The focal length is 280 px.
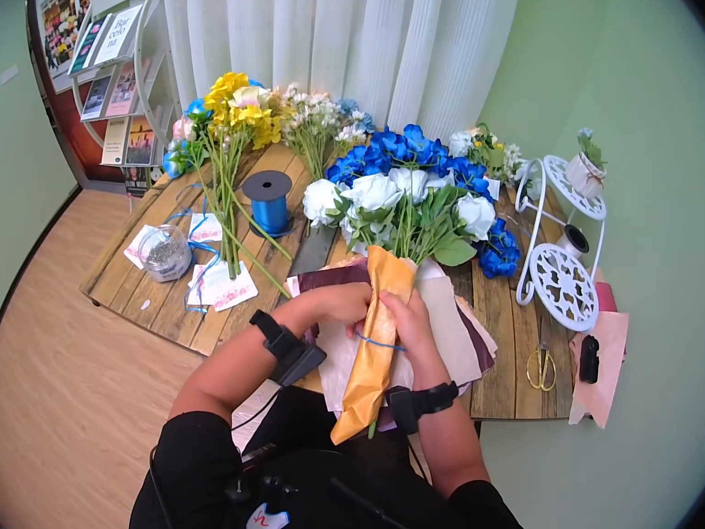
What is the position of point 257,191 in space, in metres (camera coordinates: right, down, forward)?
(-0.166, -0.128, 0.464)

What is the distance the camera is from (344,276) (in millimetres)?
476

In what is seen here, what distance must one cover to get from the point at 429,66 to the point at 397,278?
666 millimetres

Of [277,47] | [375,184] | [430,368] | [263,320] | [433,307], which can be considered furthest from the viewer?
[277,47]

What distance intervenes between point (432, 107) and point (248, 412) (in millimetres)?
1247

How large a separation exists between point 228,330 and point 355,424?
0.24 m

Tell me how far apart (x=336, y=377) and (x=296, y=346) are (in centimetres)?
8.7

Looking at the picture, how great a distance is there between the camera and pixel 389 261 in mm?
417

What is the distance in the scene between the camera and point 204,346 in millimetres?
375

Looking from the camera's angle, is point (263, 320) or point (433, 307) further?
point (433, 307)

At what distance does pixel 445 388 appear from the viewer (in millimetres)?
330

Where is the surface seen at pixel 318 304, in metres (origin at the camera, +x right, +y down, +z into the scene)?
(-0.040, 0.048, 0.334)

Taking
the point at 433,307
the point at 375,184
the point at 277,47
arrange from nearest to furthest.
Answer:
the point at 375,184 → the point at 433,307 → the point at 277,47

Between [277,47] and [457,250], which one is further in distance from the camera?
[277,47]

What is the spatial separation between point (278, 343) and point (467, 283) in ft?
1.25

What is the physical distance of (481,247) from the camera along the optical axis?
54.0cm

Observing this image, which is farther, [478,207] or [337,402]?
[478,207]

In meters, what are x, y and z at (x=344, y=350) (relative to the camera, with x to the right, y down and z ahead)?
(-0.011, 0.126, 0.399)

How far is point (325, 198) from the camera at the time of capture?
457 millimetres

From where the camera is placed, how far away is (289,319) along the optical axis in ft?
1.05

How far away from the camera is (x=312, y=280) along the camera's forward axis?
44.9 cm

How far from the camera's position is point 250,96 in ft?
1.97

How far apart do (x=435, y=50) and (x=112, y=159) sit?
1.37 meters
